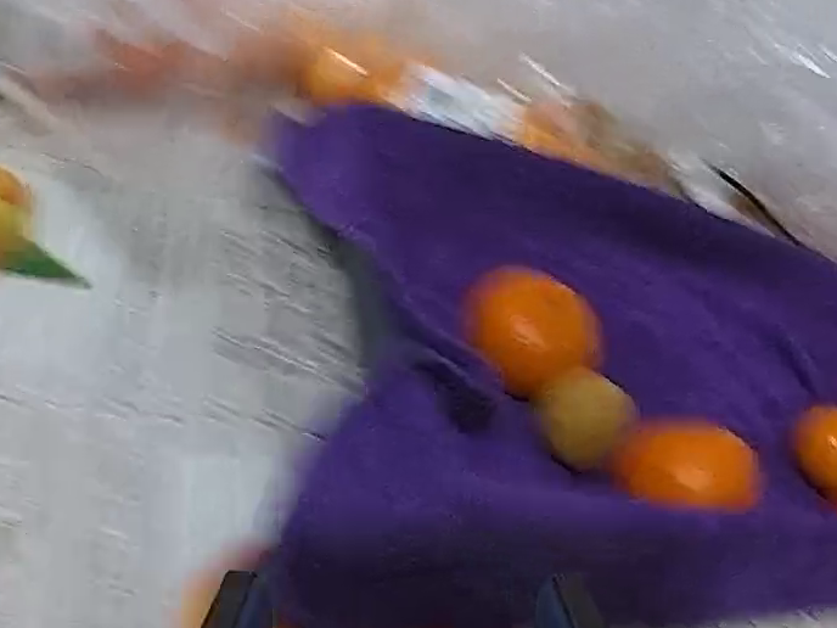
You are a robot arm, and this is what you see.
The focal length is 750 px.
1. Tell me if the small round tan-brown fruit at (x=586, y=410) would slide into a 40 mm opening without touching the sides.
Yes
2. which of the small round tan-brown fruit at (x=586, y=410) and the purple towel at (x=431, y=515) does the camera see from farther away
The small round tan-brown fruit
